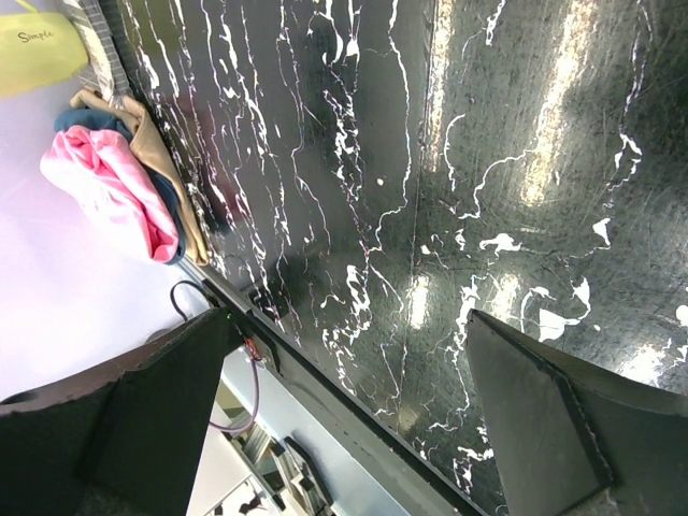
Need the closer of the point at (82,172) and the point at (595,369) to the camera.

the point at (595,369)

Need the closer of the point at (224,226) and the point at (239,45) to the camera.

the point at (239,45)

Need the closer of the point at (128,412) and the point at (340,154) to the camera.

the point at (128,412)

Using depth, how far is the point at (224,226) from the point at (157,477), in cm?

about 43.4 centimeters

